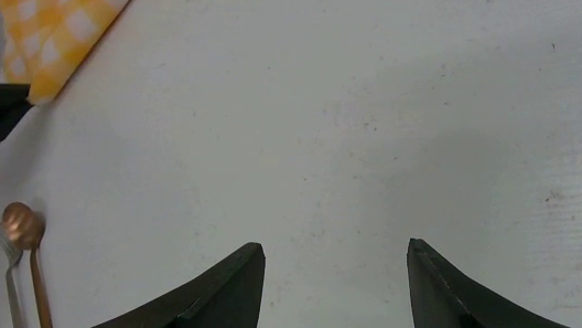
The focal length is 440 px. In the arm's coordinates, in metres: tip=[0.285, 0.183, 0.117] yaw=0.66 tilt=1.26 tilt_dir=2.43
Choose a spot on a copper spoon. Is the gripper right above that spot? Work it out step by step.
Copper spoon: pixel (23, 224)
Going straight down, the gripper lands at: (436, 280)
Error right in the picture: about -0.425 m
Error up in the picture: about 0.087 m
Picture right, in the arm's axes = (cos(yaw), sin(yaw)) = (cos(0.66), sin(0.66)) = (0.790, 0.613)
Picture up, in the arm's axes = (-sin(yaw), cos(yaw)) = (-0.613, 0.790)
Move = error right * picture right + error up * picture up = -0.425 * (0.790, 0.613) + 0.087 * (-0.613, 0.790) = (-0.389, -0.192) m
Target = tip + move = (0.285, 0.183) + (-0.389, -0.192) = (-0.104, -0.009) m
Length of the move = sqrt((-0.389)^2 + (-0.192)^2) = 0.434 m
Lined up (within 0.02 m)? 0.434 >= 0.02, so no
